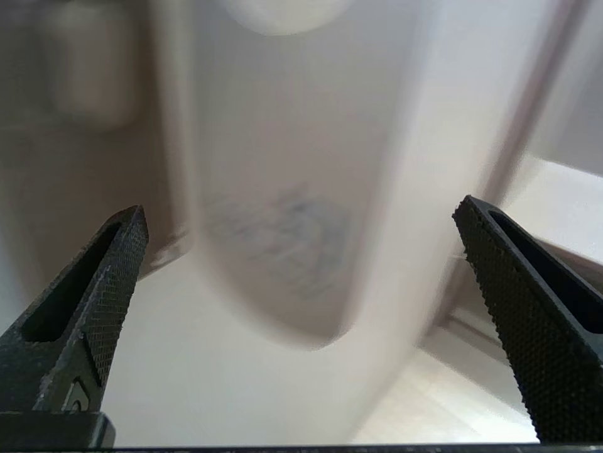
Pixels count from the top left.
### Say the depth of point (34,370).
6.4 cm

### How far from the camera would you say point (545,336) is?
8.7 cm

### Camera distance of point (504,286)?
10.3 cm

